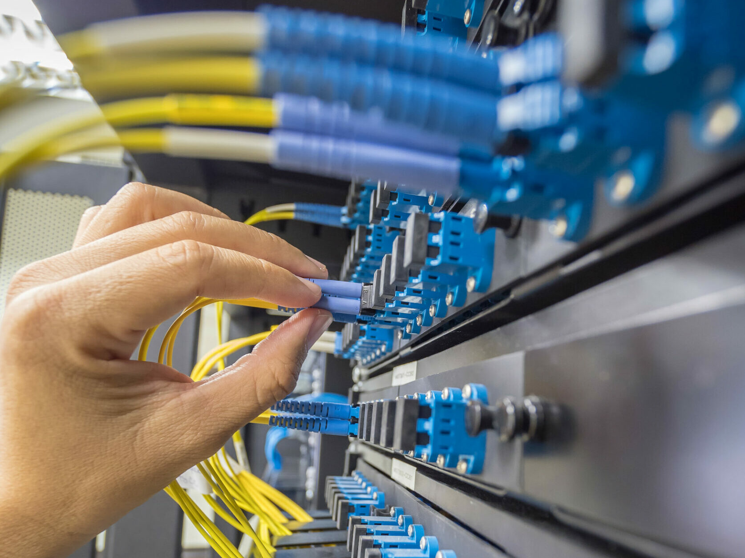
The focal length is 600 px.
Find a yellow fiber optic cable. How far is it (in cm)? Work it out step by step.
Position in the image: (169, 35)
Edges: (59, 41), (265, 28)
Span in the image = √((265 - 59)² + (41 - 28)²) = 206 px
True span ≈ 3.3 cm
Depth = focal length × true span / span in the image = 600 × 3.3 / 206 = 9.6 cm
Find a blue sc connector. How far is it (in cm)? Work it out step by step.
Position in the image: (376, 44)
Edges: (266, 27), (495, 66)
Span in the image = √((495 - 266)² + (66 - 27)²) = 232 px
True span ≈ 3.2 cm
Depth = focal length × true span / span in the image = 600 × 3.2 / 232 = 8.3 cm
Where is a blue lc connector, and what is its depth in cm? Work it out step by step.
Position in the image: (315, 416)
Edges: (271, 410), (358, 420)
Span in the image = √((358 - 271)² + (420 - 410)²) = 88 px
True span ≈ 3.4 cm
Depth = focal length × true span / span in the image = 600 × 3.4 / 88 = 23.2 cm
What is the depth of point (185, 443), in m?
0.140
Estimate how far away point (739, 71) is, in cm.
6.9
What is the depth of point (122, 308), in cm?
12.7
